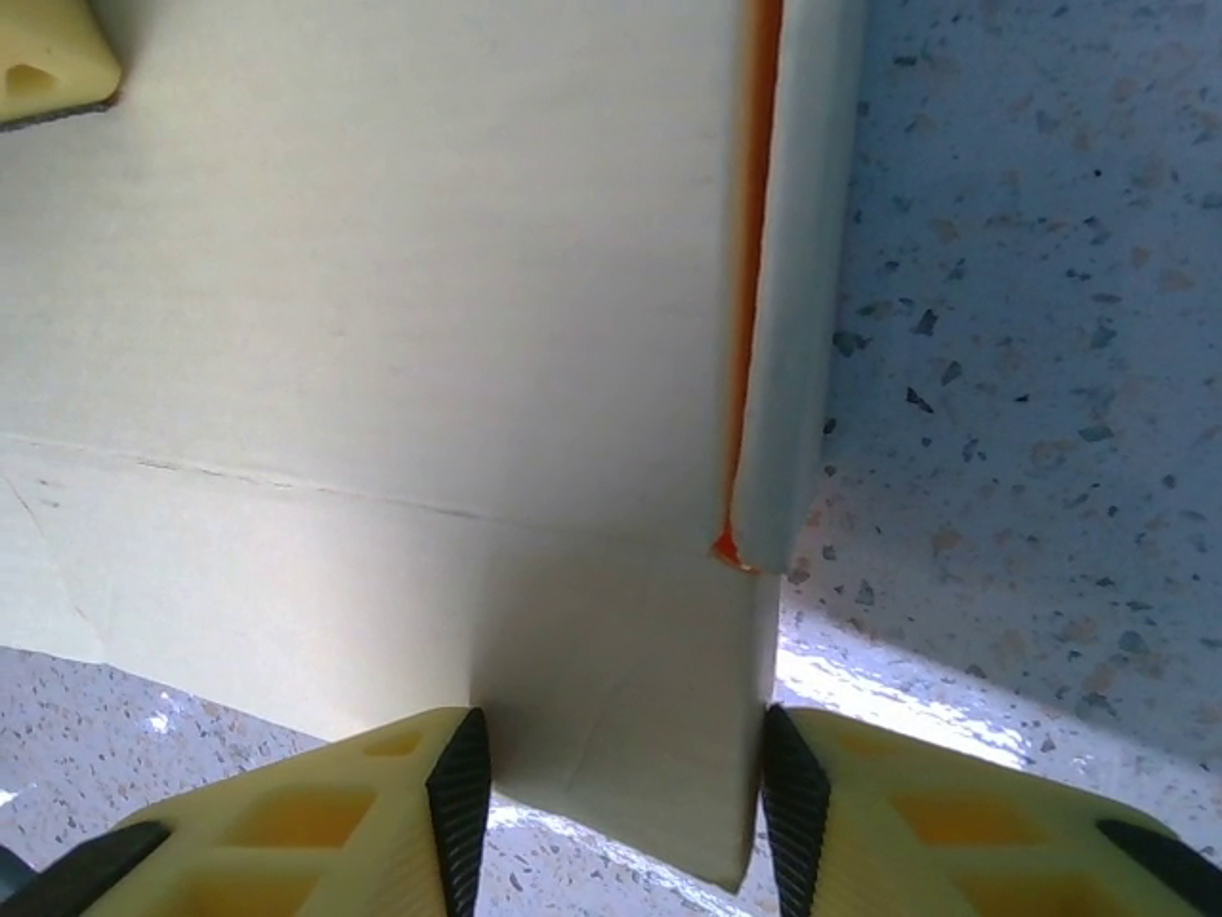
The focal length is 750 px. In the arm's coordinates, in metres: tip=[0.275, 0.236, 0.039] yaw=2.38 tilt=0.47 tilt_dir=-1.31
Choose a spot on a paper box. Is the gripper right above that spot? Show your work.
Paper box: at (409, 402)
Going straight down, the gripper lands at: (624, 743)
Error right in the image ≈ -0.027 m
Error up in the image ≈ 0.042 m
Image right, in the arm's axes = (cos(yaw), sin(yaw)) = (cos(2.38), sin(2.38)) = (-0.724, 0.690)
Image up, in the arm's axes = (-sin(yaw), cos(yaw)) = (-0.690, -0.724)
Move = error right × image right + error up × image up = -0.027 × (-0.724, 0.690) + 0.042 × (-0.690, -0.724) = (-0.009, -0.049) m
Target = tip + move = (0.275, 0.236) + (-0.009, -0.049) = (0.266, 0.187) m
Distance to move = √((-0.009)² + (-0.049)²) = 0.050 m
Lined up (within 0.02 m)? 0.050 ≥ 0.02, so no
